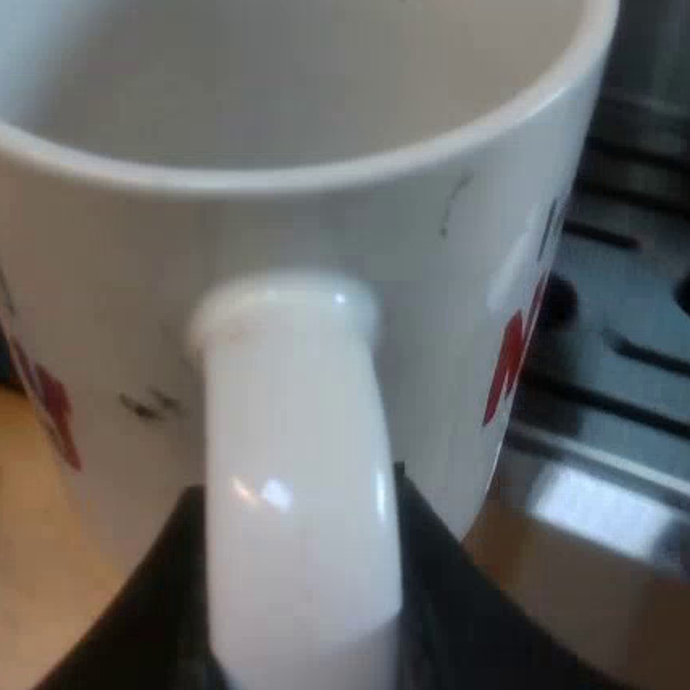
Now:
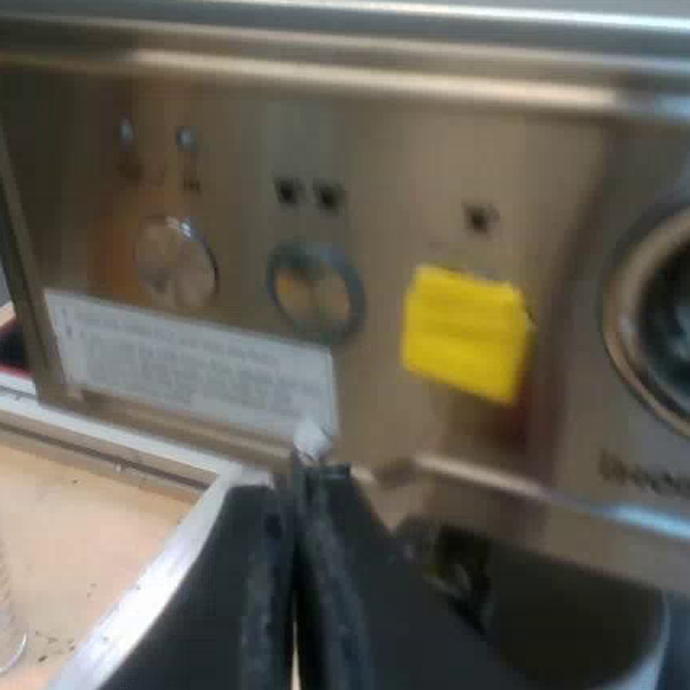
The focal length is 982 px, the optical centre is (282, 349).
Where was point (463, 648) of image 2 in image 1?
on the gripper
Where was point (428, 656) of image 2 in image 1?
on the gripper
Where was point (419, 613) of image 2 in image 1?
on the gripper
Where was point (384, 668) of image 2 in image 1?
on the gripper
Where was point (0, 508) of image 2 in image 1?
out of view
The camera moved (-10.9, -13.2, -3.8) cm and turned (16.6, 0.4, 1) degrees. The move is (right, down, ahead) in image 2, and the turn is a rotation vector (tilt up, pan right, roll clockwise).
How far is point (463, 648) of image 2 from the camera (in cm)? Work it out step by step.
Match in image 1: it moves with the camera, so can't triangulate
Depth by eye ≈ 8.3 cm
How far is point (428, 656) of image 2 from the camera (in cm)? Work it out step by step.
Match in image 1: it moves with the camera, so can't triangulate
Depth by eye ≈ 8.2 cm
